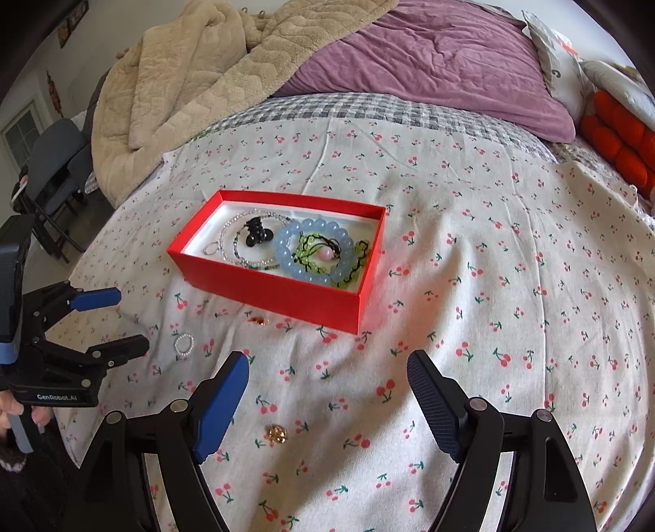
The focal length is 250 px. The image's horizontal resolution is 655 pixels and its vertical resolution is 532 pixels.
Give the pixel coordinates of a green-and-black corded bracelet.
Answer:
(324, 254)

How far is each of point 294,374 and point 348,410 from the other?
1.95 inches

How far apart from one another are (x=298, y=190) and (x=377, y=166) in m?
0.114

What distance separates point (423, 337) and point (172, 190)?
0.436 metres

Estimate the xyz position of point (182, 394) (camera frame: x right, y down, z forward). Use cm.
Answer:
(-12.6, 9.1, 17.7)

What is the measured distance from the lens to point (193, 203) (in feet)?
1.054

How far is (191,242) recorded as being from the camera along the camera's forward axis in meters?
0.216

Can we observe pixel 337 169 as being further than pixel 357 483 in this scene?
Yes

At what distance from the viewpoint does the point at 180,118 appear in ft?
1.479

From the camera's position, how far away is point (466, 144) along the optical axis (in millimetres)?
287

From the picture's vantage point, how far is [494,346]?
6.64 inches

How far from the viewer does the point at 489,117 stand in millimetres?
376

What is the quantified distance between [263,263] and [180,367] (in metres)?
0.123

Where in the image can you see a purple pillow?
[430,61]

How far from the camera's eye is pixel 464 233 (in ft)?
0.755

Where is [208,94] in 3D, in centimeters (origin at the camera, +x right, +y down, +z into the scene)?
(-31.6, -50.8, 46.0)

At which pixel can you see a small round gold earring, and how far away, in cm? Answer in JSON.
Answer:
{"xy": [277, 433], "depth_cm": 16.0}

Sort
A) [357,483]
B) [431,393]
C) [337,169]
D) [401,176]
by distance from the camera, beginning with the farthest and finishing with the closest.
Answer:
[337,169]
[401,176]
[357,483]
[431,393]

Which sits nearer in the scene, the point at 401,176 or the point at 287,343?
the point at 287,343

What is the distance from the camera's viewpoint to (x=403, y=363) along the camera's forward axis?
171 mm

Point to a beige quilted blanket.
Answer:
[197, 82]
